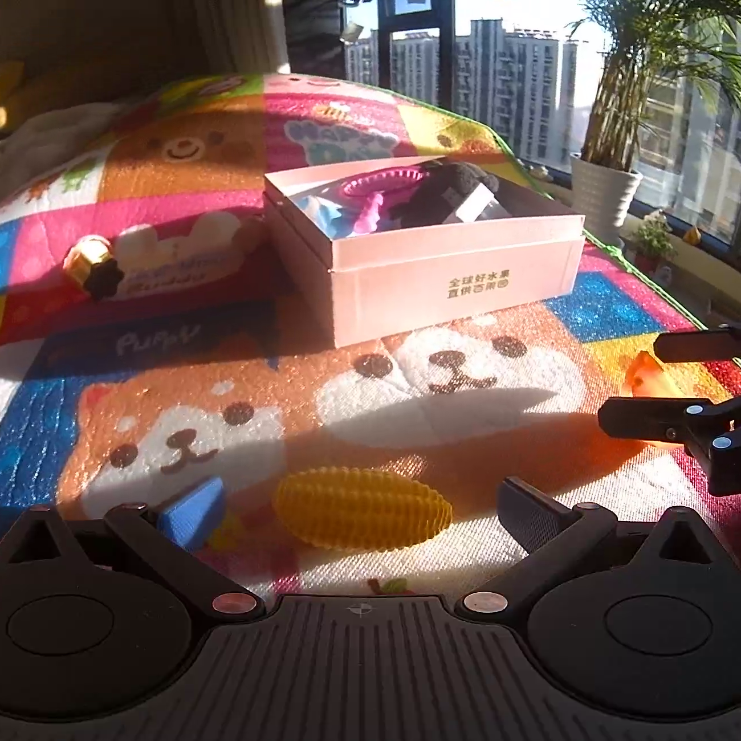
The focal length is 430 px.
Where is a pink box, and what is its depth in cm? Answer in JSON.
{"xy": [415, 297], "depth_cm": 25.3}
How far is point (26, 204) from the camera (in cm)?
35.4
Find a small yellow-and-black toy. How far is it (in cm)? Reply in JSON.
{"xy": [92, 264], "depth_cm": 29.6}
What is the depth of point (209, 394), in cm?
22.8
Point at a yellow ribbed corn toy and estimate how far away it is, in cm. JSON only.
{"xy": [363, 507], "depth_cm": 12.9}
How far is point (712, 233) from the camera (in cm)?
138.5
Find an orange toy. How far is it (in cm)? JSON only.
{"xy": [649, 382], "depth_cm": 18.1}
